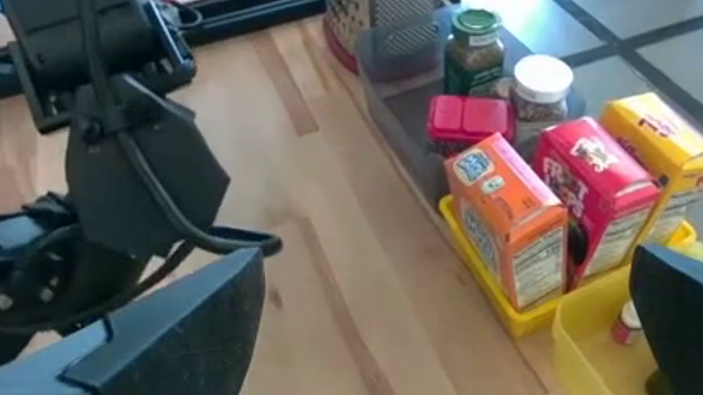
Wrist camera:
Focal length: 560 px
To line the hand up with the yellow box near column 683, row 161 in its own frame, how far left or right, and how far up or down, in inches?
Right by 6.1 in and down by 2.0 in
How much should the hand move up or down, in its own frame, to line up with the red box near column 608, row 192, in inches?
Down by 2.6 in
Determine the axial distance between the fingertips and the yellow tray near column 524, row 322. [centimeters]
About 20.8 cm
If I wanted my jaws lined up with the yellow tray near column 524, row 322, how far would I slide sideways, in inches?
Right by 2.5 in
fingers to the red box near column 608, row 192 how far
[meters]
About 0.244 m
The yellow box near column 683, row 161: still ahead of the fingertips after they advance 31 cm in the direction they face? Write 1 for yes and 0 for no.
0
